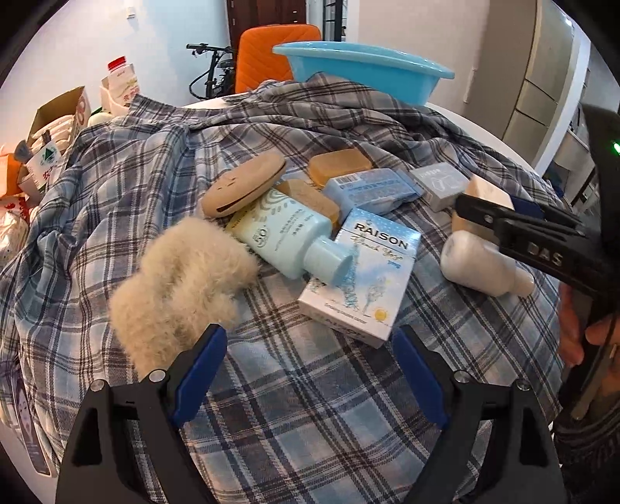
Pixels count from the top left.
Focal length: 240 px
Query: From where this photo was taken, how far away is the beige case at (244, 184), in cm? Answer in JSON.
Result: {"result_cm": 16.5}
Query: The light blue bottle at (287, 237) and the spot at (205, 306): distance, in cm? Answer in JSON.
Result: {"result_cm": 6.3}
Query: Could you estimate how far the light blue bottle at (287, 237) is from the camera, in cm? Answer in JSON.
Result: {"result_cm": 14.2}
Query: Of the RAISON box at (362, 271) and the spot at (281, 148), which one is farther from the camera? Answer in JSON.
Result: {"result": "spot at (281, 148)"}
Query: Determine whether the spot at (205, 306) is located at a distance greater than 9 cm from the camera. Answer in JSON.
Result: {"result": true}
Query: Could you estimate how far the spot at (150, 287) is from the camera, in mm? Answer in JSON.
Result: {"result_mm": 108}
